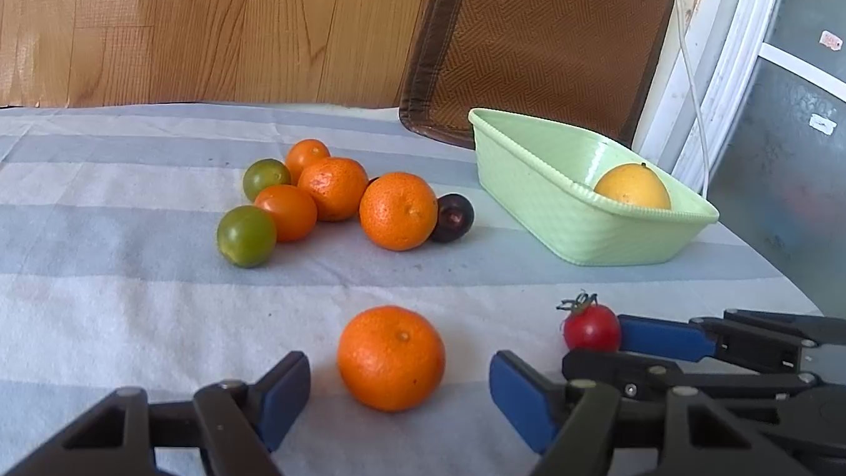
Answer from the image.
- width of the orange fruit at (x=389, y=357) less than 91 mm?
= Yes
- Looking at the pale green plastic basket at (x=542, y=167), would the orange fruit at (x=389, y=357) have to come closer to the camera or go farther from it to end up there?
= farther
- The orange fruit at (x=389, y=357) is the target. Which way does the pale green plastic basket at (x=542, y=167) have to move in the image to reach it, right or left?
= left
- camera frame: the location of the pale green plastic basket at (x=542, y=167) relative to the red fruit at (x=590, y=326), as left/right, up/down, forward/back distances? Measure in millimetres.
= left by 2, up by 84, forward by 70
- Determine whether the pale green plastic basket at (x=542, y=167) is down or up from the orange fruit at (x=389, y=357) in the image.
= up
